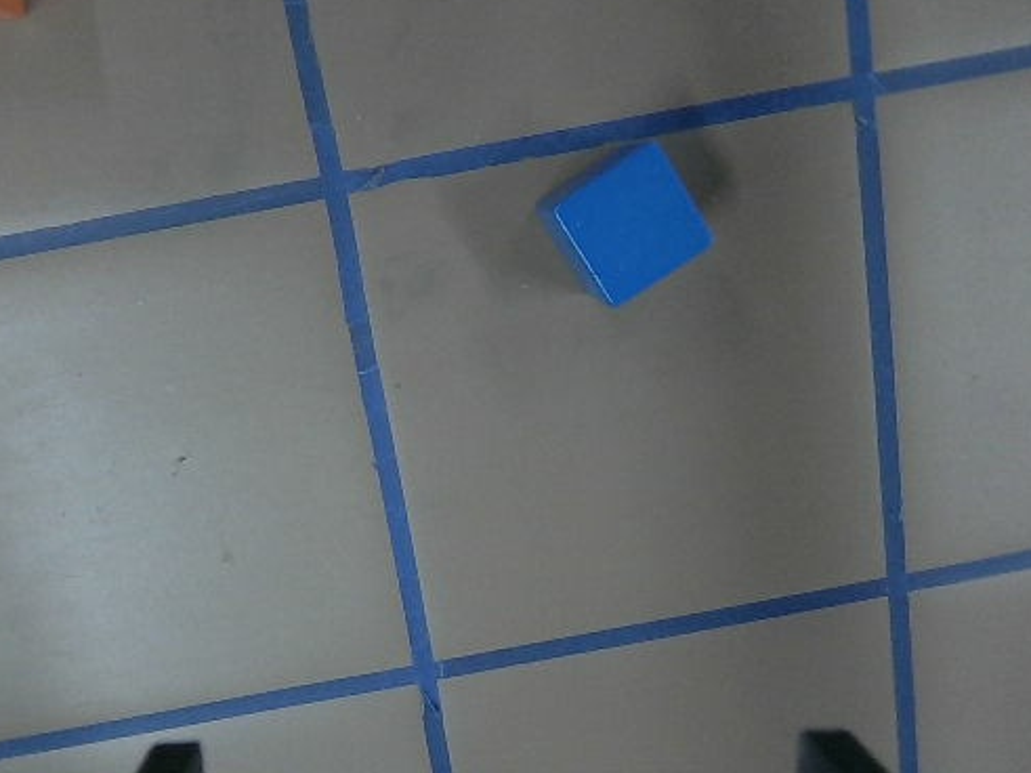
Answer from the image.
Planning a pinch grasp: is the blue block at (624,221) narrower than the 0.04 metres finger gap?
no
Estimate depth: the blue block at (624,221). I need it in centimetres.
Approximately 39.0 centimetres.
